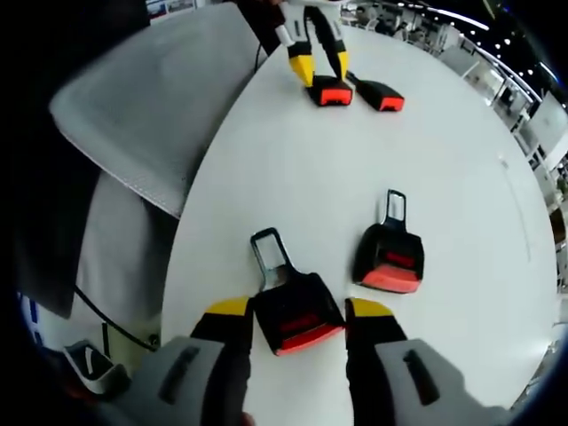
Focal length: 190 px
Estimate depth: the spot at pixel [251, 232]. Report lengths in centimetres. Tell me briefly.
From the viewpoint of this photo, the spot at pixel [251, 232] is 14.9cm away.
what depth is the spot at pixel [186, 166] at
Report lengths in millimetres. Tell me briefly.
The range from the camera to the spot at pixel [186, 166] is 194mm.
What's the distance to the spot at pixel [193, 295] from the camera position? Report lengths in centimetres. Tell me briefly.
The range from the camera to the spot at pixel [193, 295] is 12.8cm.
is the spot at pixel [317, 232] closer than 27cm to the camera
yes
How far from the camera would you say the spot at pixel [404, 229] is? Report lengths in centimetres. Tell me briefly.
The spot at pixel [404, 229] sits 13.5cm from the camera.
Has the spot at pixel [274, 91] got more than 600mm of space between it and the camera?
no
